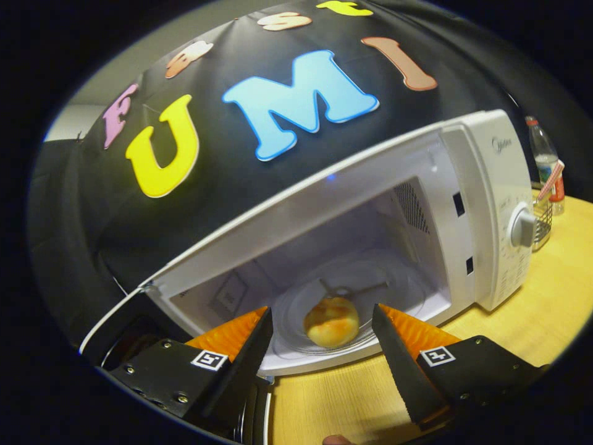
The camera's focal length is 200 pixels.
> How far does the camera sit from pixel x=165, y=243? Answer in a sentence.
I'd estimate 535 mm.
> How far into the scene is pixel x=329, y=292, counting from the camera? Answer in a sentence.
Pixel x=329, y=292 sits about 305 mm away.
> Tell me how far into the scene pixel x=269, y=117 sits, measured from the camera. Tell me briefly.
Roughly 451 mm.
